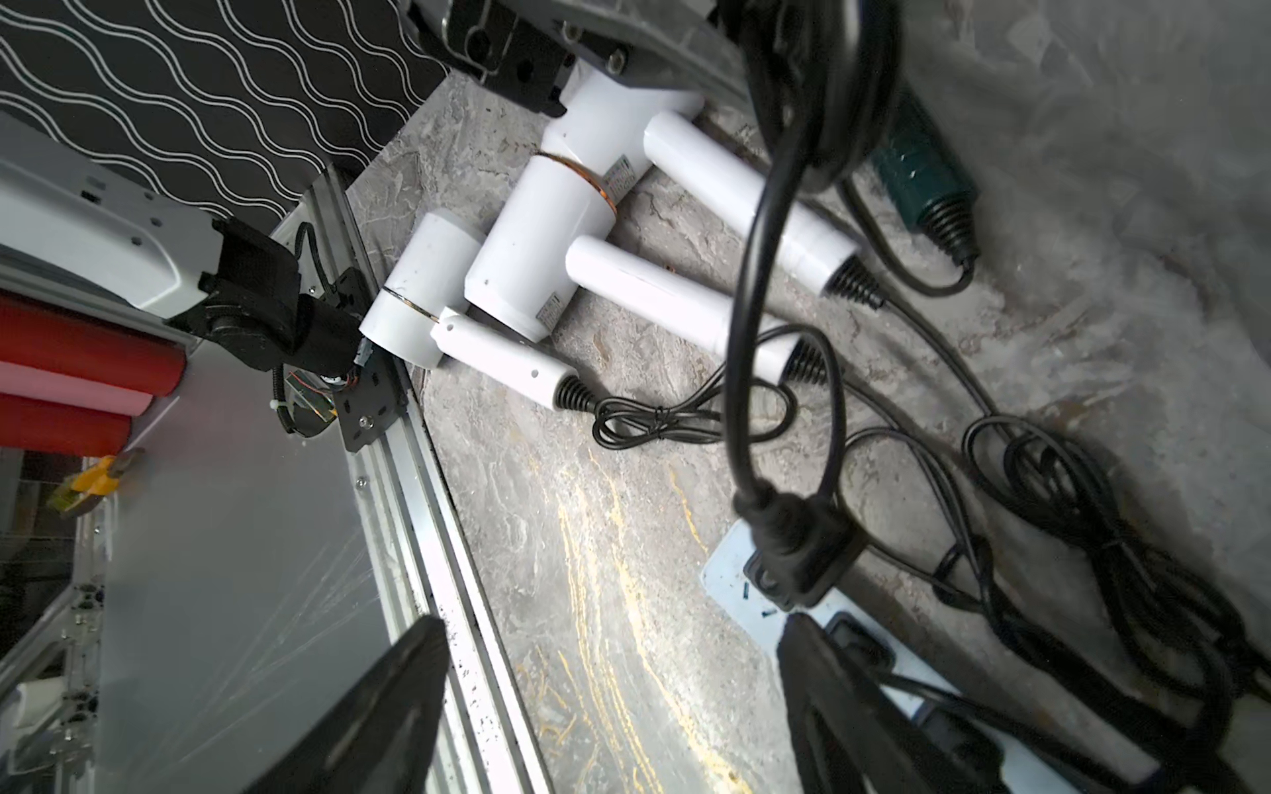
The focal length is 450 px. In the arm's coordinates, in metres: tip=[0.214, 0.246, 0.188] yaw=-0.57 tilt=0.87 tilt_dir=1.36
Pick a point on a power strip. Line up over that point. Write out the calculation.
Power strip: pixel (730, 580)
Spot straight below the gripper: (737, 591)
Error right in the image ≈ -0.003 m
Error up in the image ≈ 0.005 m
Image right, in the arm's axes = (cos(yaw), sin(yaw)) = (cos(-0.57), sin(-0.57)) = (0.842, -0.540)
Image up, in the arm's axes = (-sin(yaw), cos(yaw)) = (0.540, 0.842)
Move = error right × image right + error up × image up = -0.003 × (0.842, -0.540) + 0.005 × (0.540, 0.842) = (0.000, 0.006) m
Target = tip + move = (0.214, 0.246) + (0.000, 0.006) = (0.214, 0.252) m
Length of the move = √(0.000² + 0.006²) = 0.006 m
Already lined up (within 0.02 m)? 0.006 < 0.02, so yes
